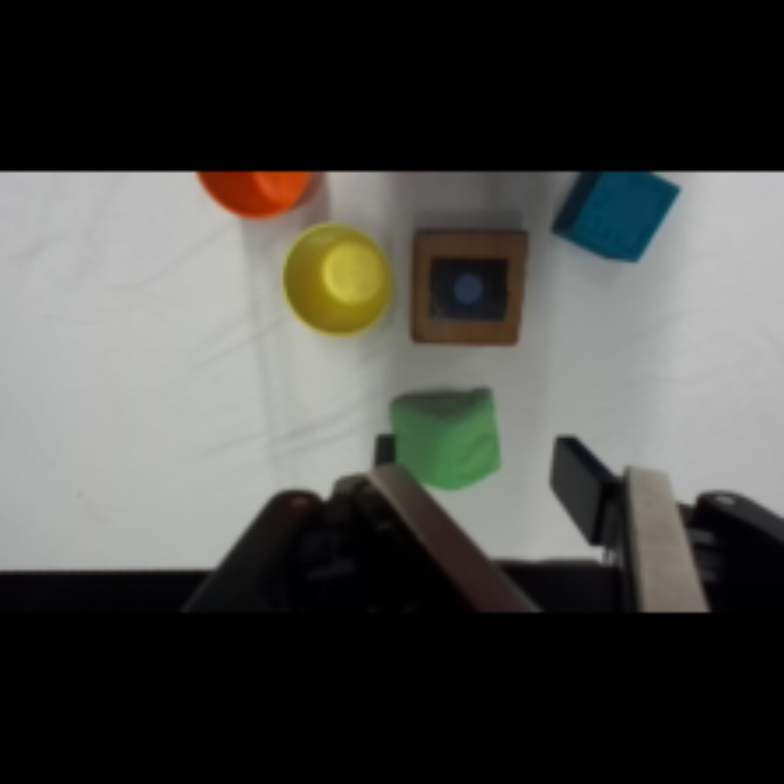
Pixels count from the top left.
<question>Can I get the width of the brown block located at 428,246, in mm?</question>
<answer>85mm</answer>
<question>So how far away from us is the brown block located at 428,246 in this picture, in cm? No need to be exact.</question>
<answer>32cm</answer>
